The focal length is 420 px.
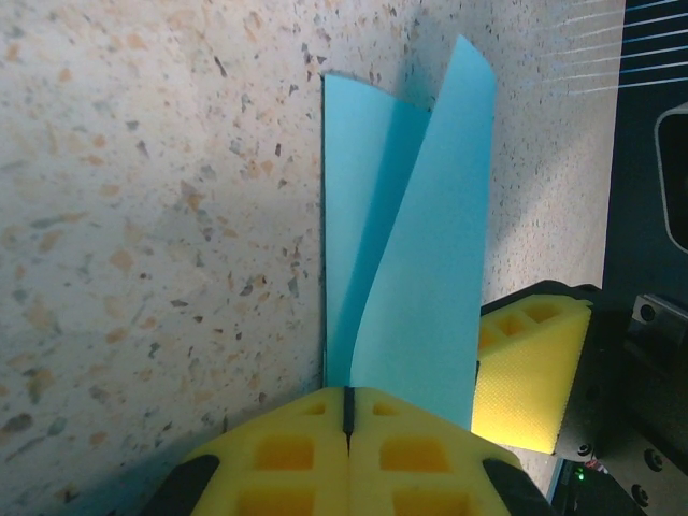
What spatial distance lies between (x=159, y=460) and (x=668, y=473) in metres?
0.145

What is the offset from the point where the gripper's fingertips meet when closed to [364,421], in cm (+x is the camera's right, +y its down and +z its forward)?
(0.2, -0.5, -1.9)

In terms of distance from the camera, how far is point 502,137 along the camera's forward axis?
0.181 meters

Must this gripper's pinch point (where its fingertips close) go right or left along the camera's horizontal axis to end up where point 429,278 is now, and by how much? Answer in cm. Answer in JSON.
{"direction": "right", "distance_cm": 2.1}

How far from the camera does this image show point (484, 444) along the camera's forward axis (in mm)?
66

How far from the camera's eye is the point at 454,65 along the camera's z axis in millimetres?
108

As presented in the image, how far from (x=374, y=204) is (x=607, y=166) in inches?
20.65

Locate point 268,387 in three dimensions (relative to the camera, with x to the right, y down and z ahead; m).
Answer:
(-0.015, 0.026, 0.083)

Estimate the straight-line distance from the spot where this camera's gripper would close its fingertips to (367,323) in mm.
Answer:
20

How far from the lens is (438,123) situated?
108 millimetres

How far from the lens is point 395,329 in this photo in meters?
0.103

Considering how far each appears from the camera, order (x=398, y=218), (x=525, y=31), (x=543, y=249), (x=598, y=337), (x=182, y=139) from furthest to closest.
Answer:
(x=543, y=249)
(x=525, y=31)
(x=598, y=337)
(x=398, y=218)
(x=182, y=139)

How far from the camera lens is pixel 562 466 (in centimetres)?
46.8

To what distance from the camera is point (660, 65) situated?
53.7cm

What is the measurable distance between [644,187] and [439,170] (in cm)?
64.3

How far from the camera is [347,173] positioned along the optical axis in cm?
9.4

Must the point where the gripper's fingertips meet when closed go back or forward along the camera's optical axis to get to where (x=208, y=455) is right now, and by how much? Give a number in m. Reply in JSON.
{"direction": "back", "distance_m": 0.030}

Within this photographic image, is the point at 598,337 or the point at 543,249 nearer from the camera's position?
the point at 598,337

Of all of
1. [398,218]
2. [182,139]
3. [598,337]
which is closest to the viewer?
[182,139]

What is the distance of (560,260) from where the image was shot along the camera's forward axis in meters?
0.322

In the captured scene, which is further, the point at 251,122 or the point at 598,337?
the point at 598,337

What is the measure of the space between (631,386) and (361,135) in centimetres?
12.7

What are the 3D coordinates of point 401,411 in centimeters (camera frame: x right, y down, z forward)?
(1.1, 2.8, 7.7)

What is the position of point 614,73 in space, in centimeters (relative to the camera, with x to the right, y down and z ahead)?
(30.6, -20.8, 46.8)

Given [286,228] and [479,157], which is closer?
[286,228]

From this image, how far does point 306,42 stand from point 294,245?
0.040 m

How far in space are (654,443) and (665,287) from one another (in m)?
0.633
